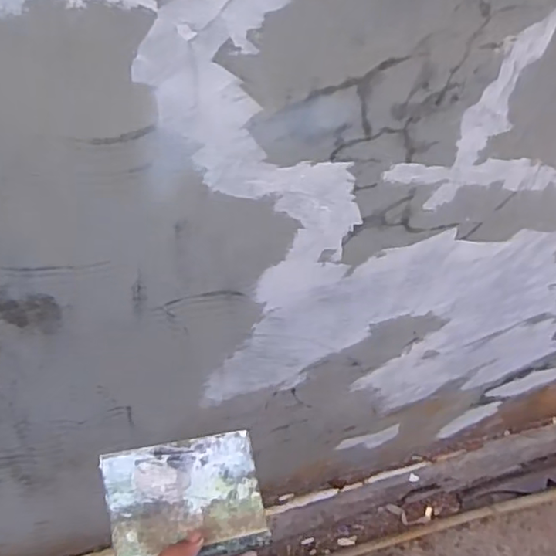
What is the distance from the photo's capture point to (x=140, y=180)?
0.439 metres

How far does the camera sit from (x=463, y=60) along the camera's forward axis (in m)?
0.445

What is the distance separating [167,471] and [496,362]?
0.730 m

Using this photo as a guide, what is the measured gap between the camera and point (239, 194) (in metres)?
0.483

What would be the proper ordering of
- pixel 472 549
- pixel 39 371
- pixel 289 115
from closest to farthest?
pixel 289 115 < pixel 39 371 < pixel 472 549

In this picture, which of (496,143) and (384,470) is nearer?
(496,143)

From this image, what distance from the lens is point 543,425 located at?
1535mm

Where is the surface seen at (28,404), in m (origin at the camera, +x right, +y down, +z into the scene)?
(-0.275, 0.139, 0.659)

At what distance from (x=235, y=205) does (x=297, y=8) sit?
16.4 centimetres

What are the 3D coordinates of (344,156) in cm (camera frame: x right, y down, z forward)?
(5.1, -9.2, 48.5)

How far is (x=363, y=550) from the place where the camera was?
137.8 cm

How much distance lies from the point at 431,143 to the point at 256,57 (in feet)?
0.588

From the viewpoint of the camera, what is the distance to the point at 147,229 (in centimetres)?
48.5

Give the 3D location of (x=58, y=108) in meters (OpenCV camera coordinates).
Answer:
(-0.131, -0.100, 0.373)

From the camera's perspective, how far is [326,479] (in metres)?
1.370

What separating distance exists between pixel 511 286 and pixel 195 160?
50.7 centimetres

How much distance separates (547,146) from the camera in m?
0.560

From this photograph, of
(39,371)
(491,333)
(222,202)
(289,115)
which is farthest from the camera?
(491,333)

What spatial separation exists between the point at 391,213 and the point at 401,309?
20.4cm

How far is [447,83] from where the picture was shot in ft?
1.502

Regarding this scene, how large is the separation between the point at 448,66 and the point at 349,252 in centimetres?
20.6

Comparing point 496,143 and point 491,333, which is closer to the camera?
point 496,143

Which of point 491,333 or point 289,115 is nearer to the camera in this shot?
point 289,115
